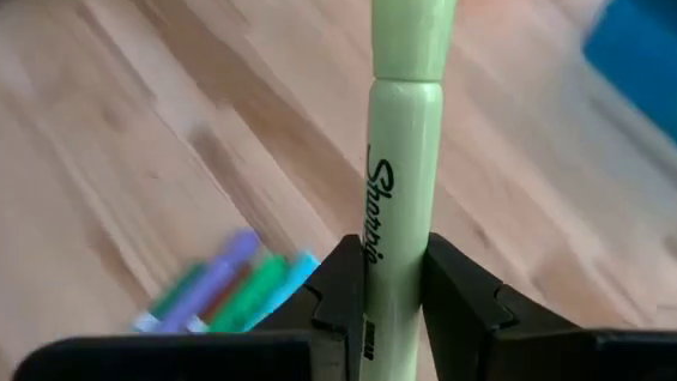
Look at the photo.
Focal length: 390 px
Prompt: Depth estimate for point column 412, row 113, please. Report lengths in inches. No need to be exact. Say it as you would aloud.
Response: three inches

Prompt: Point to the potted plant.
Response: no potted plant in this image

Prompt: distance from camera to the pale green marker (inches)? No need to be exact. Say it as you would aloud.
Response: three inches

